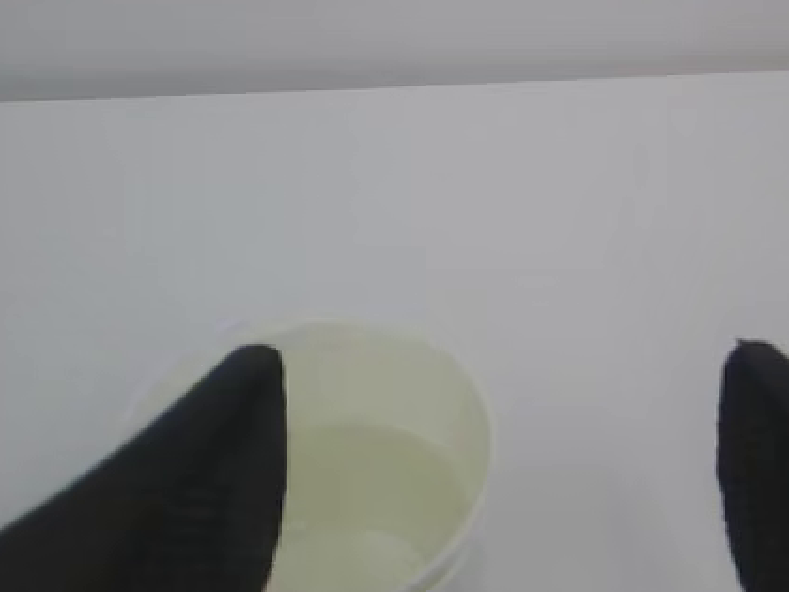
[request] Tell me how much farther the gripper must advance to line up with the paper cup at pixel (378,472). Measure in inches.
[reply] Approx. 3.2 in.
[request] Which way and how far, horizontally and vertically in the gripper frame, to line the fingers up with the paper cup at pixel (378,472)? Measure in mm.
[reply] 29 mm to the left, then 76 mm down.
